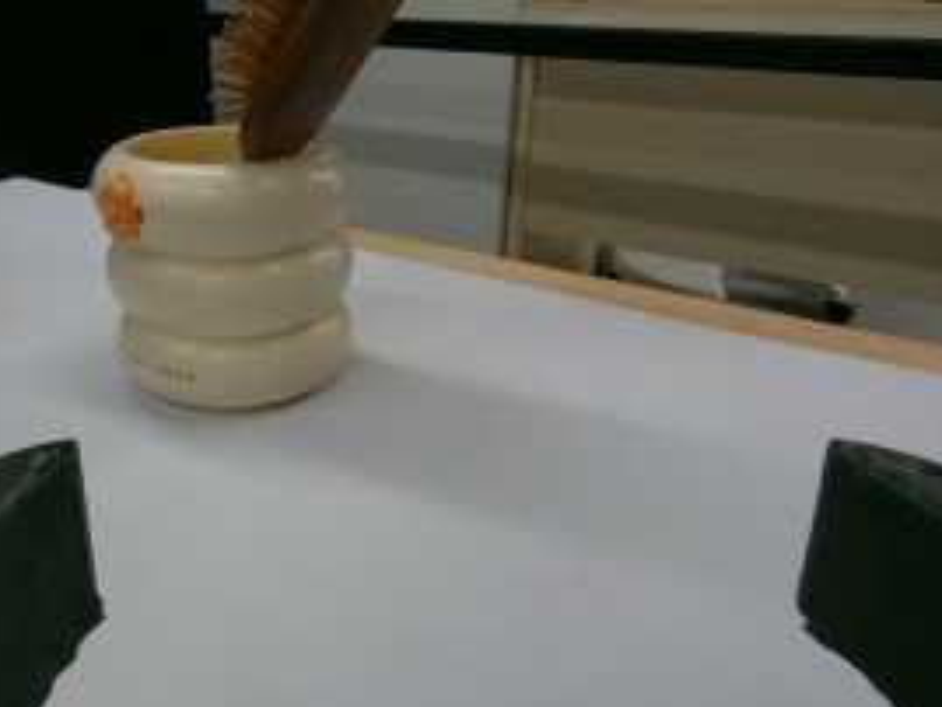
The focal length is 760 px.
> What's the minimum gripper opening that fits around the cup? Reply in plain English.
Something like 0.097 m.
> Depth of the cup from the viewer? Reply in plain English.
Looks like 0.279 m.
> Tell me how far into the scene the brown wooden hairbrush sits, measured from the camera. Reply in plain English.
The depth is 0.243 m.
